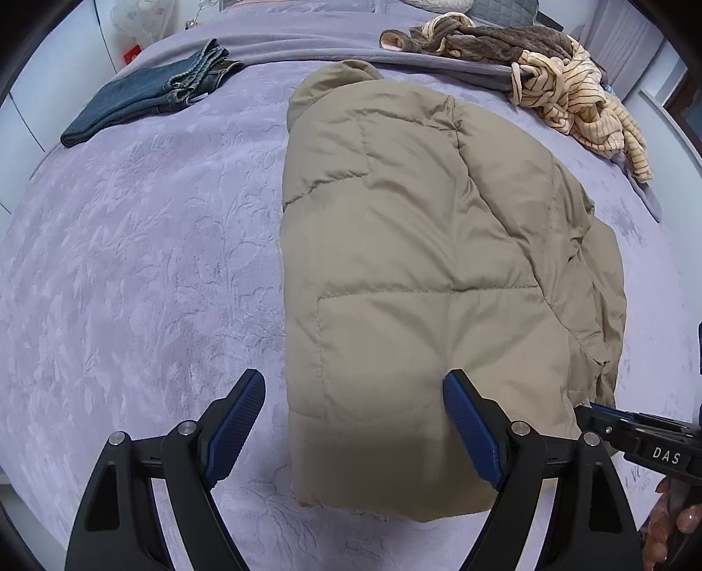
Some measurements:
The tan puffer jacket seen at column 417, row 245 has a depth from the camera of 12 centimeters.
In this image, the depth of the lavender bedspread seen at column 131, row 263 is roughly 20 centimeters.
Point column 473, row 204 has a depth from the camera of 14 centimeters.
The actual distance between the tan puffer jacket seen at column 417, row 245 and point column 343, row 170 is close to 6 centimeters.
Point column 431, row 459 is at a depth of 10 centimeters.
